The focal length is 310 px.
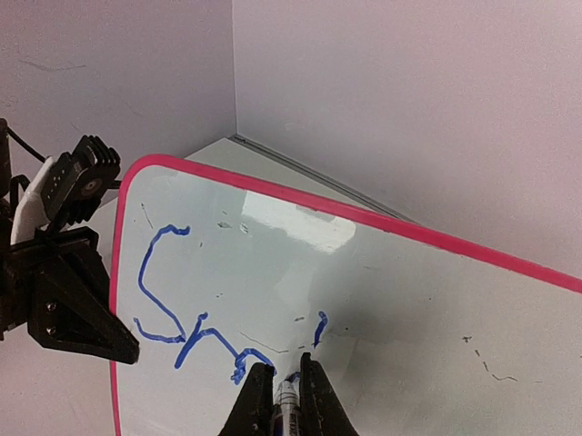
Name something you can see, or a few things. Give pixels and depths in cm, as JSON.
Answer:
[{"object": "marker", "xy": [287, 400], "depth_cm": 7.4}]

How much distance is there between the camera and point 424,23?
0.345 m

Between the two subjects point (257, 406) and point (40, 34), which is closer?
point (257, 406)

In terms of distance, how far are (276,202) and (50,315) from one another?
164 mm

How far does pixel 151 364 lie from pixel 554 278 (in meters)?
0.216

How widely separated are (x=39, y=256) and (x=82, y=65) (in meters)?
0.393

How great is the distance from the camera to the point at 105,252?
437 mm

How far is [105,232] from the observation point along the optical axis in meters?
0.468

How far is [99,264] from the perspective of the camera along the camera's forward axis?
18.9 cm

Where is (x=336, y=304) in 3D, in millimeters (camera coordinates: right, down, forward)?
(22, 36, 128)

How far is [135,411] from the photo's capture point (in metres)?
0.176

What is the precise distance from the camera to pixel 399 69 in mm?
412

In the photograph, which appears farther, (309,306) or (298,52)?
(298,52)

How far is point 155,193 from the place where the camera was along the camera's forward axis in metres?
0.150

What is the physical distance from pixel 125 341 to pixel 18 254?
0.287 feet

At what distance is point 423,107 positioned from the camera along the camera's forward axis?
16.55 inches

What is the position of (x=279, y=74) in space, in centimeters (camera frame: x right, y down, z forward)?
(-1.0, -28.3, 56.9)

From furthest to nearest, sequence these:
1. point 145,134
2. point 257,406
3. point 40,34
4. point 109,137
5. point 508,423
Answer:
1. point 145,134
2. point 109,137
3. point 40,34
4. point 508,423
5. point 257,406
